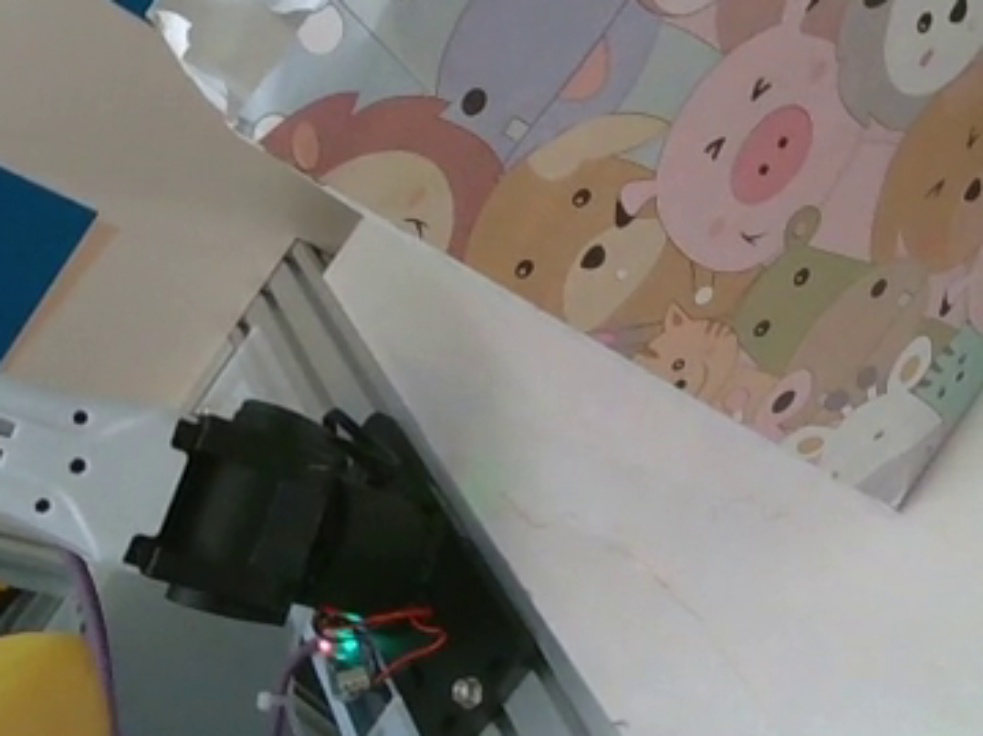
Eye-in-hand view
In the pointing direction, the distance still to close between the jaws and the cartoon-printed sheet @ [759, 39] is 18.1 centimeters.
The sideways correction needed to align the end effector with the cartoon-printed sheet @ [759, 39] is 3.0 centimeters right.
